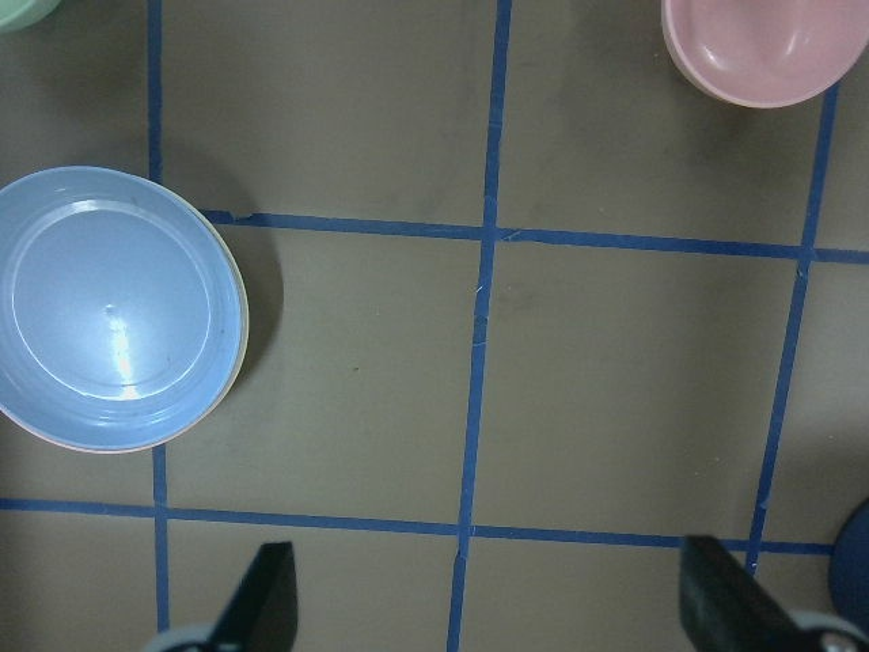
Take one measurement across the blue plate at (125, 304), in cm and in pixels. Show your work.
True size: about 19.9 cm
Opposite edges: (123, 174), (123, 450)
Size in the image = 450 - 174 = 276 px
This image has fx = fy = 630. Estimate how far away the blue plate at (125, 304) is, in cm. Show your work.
Distance from the camera = focal length * true size / size in the image = 630 * 19.9 / 276 = 45.4 cm
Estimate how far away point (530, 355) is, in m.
0.486
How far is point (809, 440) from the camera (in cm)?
50.0
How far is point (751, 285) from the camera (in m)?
0.476
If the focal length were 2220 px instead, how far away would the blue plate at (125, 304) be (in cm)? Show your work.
Distance from the camera = focal length * true size / size in the image = 2220 * 19.9 / 276 = 160.1 cm
